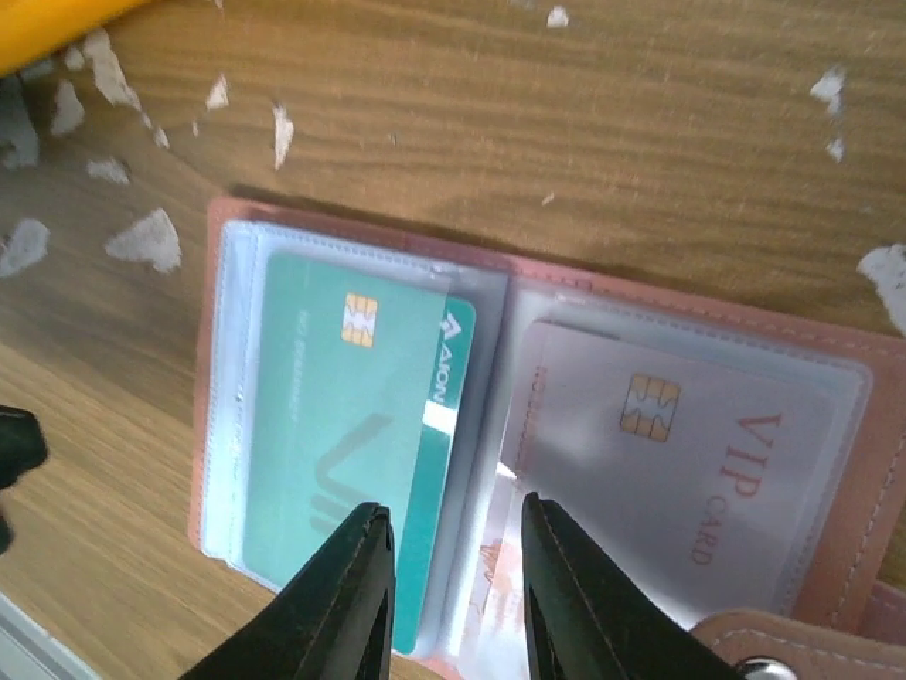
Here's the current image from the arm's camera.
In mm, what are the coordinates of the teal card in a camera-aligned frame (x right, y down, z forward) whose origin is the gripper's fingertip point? [-21, -28, 26]
